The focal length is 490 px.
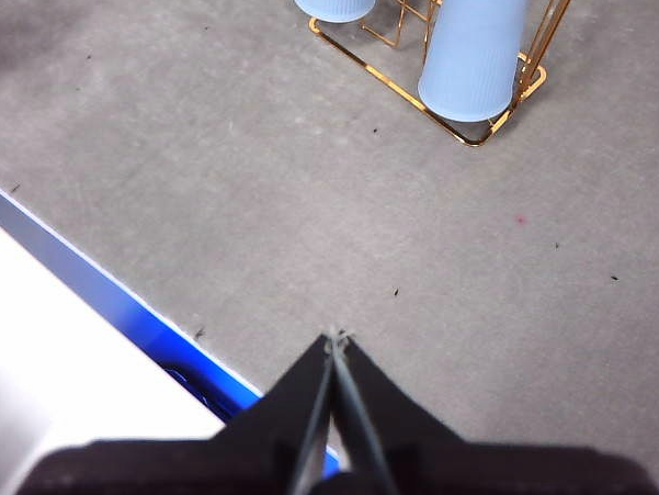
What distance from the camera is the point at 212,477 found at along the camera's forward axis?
53 mm

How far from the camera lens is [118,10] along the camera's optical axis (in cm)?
53.2

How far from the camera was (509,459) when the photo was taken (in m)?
0.056

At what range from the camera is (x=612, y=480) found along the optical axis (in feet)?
0.176

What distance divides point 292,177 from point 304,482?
15.11 inches

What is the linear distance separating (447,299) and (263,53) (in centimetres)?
31.3

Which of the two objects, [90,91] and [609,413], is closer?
[609,413]

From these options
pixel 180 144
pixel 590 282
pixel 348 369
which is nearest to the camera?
pixel 348 369

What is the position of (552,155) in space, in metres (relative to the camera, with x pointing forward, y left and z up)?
(0.467, -0.211, 0.087)

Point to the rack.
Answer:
(508, 113)

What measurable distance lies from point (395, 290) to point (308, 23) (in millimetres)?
310

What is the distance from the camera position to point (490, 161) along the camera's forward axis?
46.4cm

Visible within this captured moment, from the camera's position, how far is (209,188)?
44.7 centimetres

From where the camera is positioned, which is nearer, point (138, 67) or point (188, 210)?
point (188, 210)

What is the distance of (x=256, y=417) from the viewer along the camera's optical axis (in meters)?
0.087

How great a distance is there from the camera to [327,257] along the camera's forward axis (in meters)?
0.423

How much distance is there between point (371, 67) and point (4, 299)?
1.290ft

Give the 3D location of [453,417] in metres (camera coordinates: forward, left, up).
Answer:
(0.372, -0.093, -0.128)
